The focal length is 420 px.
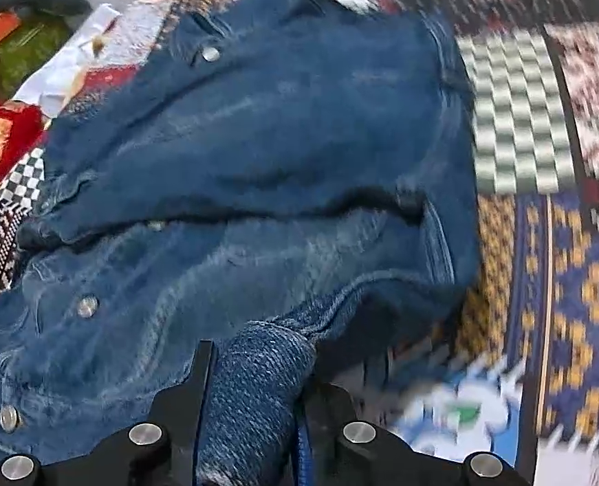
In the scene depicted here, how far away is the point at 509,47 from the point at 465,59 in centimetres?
4.8

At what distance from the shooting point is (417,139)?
0.270 metres

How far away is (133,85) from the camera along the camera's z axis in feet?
1.532

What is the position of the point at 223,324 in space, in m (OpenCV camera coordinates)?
(-0.039, 0.043, 0.217)

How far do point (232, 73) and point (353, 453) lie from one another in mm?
367

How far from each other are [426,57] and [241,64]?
17.0cm

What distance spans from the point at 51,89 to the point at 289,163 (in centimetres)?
79.8

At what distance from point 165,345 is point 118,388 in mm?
35

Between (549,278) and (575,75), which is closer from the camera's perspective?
(549,278)

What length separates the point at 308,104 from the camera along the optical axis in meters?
0.313

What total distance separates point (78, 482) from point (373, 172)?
24.2 cm

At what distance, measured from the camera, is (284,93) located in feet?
1.088

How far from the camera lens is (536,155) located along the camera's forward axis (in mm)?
260

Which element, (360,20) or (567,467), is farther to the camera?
(360,20)

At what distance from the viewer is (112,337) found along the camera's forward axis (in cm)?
21.5

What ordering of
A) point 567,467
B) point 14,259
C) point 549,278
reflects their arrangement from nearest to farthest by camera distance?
point 567,467
point 549,278
point 14,259

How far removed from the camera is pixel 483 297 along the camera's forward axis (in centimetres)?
21.9

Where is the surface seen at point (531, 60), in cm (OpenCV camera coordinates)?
(20.8, -15.6, 30.5)

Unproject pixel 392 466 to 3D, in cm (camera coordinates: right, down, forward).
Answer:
(1.8, 4.1, 6.9)

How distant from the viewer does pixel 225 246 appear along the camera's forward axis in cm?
28.6

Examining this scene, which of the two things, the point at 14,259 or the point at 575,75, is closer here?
the point at 575,75

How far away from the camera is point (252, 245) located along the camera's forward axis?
272mm

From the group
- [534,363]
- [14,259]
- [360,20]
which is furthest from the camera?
[14,259]
